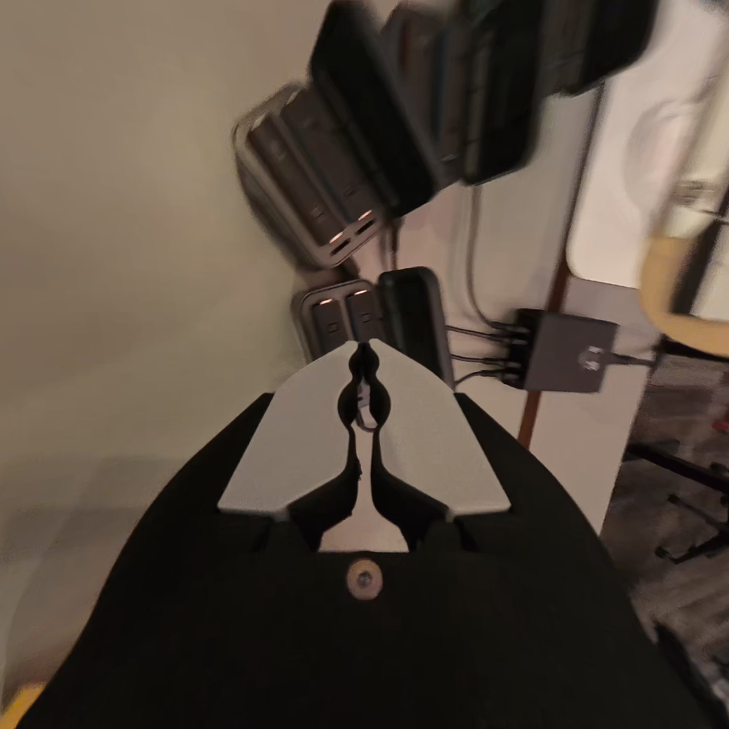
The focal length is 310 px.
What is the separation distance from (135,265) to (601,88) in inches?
14.57

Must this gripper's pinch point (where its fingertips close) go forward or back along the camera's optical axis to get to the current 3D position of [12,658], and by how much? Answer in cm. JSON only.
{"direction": "forward", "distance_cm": 5.7}

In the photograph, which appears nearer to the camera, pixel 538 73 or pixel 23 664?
pixel 538 73

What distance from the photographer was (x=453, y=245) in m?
0.239

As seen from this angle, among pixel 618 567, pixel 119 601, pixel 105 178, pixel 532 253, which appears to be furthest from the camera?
pixel 618 567

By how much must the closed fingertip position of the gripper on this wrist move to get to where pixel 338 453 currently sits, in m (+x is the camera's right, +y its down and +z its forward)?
(-0.007, 0.031, -0.068)

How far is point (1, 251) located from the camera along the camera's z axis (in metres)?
0.158

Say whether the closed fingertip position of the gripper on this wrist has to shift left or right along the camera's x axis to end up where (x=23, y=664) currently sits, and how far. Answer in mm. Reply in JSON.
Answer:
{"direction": "left", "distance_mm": 227}

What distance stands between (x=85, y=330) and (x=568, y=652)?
240 mm

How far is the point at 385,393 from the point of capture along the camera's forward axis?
96 millimetres

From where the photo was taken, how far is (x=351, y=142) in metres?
0.156

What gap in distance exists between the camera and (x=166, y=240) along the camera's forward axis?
17.9 cm

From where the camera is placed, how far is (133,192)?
16.9cm

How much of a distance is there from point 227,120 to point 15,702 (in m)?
0.386

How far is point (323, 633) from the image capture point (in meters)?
0.044

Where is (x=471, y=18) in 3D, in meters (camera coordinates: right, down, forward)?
(0.065, -0.210, 0.186)

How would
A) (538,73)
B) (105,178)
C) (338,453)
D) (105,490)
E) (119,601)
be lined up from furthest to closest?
(105,490) → (105,178) → (538,73) → (338,453) → (119,601)

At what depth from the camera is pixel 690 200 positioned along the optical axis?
158mm

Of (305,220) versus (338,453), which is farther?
(305,220)

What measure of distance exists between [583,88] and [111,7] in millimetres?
253

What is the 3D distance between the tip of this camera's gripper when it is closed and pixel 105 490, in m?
0.199

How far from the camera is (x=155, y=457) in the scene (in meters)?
0.204

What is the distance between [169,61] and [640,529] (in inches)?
101.86

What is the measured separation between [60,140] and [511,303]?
12.28 inches

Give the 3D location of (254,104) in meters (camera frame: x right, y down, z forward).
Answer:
(-0.064, -0.151, 0.177)

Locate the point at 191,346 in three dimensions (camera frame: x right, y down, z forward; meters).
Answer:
(-0.111, -0.012, 0.197)

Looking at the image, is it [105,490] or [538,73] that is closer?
[538,73]
